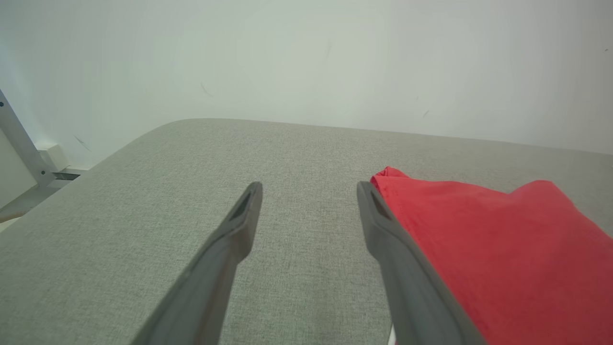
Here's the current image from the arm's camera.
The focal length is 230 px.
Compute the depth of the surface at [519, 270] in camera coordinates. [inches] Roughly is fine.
Approx. 6 inches
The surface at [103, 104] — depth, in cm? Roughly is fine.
Approx. 65 centimetres
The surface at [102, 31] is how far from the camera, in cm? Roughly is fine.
Approx. 55 centimetres
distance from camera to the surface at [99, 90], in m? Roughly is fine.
Approx. 0.63 metres
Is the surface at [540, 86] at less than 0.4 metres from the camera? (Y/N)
N
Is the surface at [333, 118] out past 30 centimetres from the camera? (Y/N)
Y
